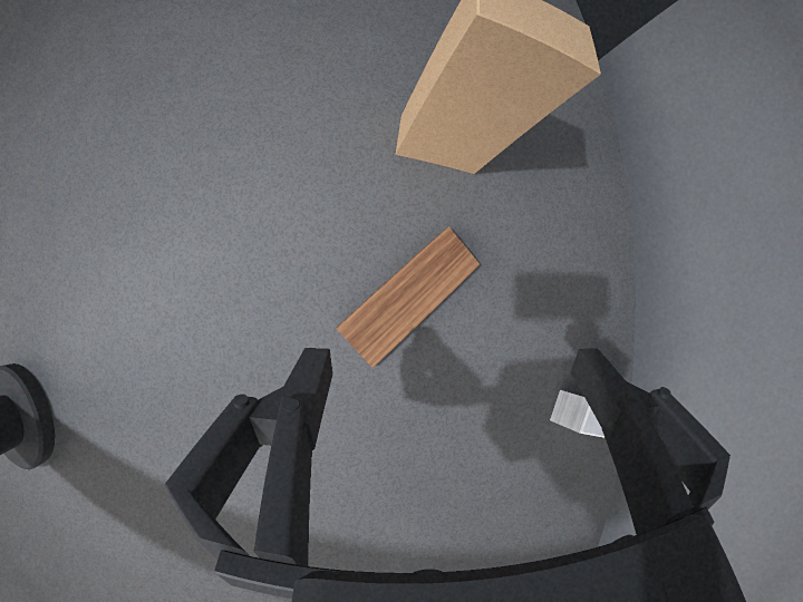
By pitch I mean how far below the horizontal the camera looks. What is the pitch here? 76 degrees
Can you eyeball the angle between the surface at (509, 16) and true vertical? 90 degrees
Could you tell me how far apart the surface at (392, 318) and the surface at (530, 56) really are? 17.0 centimeters
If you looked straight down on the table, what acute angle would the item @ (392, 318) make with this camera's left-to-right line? 42 degrees
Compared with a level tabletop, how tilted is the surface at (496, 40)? 90 degrees
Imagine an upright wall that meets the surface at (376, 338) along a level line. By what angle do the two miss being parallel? 90 degrees
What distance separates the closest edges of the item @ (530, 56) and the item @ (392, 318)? 5.0 centimeters
